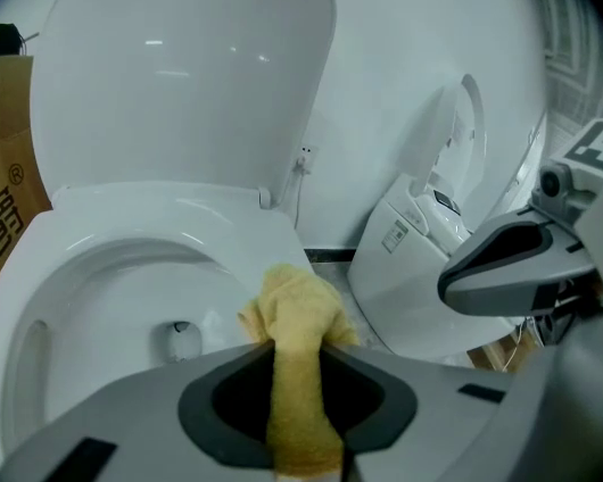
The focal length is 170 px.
pixel column 305, row 383 z-depth:
3.2 in.
pixel column 434, row 179 depth estimate:
26.1 in.
straight-line distance pixel column 212, row 274 to pixel column 434, row 179:
36.0 in.
pixel column 179, row 212 depth:
6.5 in.
line length pixel column 179, row 212 to pixel column 217, row 237:
2.2 in.
pixel column 317, row 296 / pixel column 305, row 383 distance:
2.2 in.
sensor-to-pixel column 224, row 119 distance:
6.4 in.
